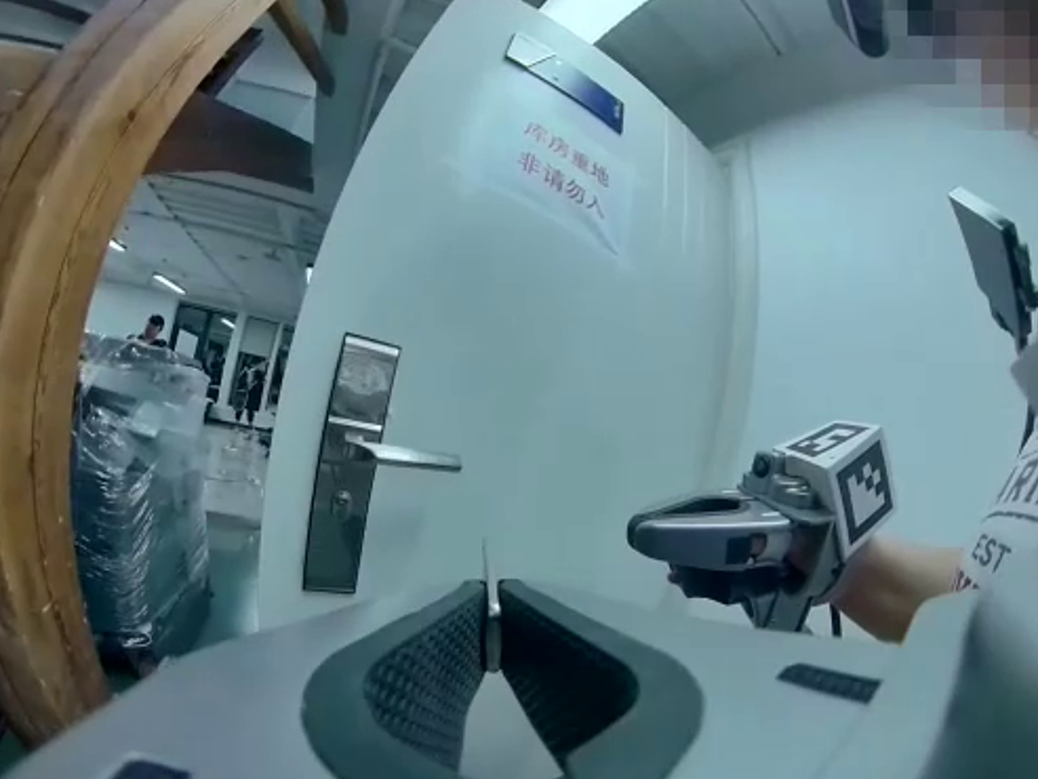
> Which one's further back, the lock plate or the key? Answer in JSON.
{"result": "lock plate"}
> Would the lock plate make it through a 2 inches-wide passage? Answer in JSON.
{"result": false}
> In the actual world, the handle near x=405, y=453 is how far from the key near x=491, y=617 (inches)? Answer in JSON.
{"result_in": 10.5}
